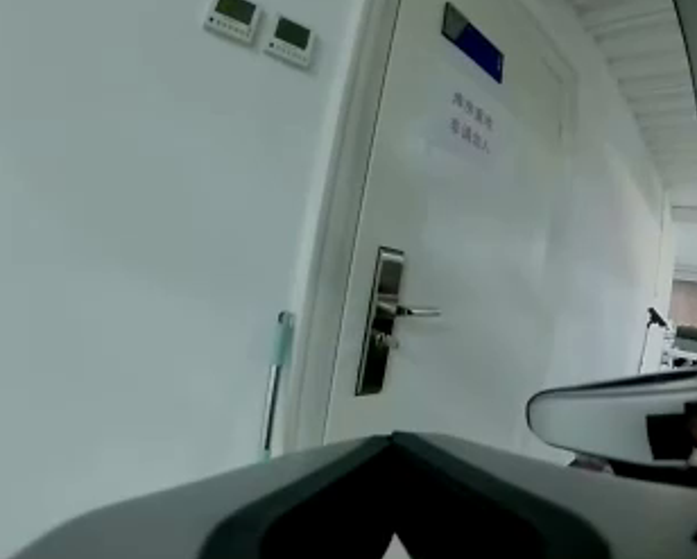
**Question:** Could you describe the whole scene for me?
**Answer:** The view is tilted and shows a white door with a metal lever handle, a blue sign and a paper notice. Two small wall panels with dark screens are mounted to the left of the door, and a thin teal and silver pole leans near the frame. Parts of the gripper fill the bottom of the view, and a brighter area with some clutter is visible at the far right.

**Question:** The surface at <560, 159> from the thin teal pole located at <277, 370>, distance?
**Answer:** About 1333 mm, straight-line.

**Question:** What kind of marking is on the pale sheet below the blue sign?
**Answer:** Two lines of dark Chinese characters

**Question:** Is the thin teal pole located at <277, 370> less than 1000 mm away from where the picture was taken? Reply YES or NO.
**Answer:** YES

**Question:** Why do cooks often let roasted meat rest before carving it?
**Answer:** Resting helps the meat hold on to more of its juices when it is cut.

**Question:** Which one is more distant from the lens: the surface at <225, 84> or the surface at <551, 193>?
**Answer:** the surface at <551, 193>

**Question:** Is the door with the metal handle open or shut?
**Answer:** Shut

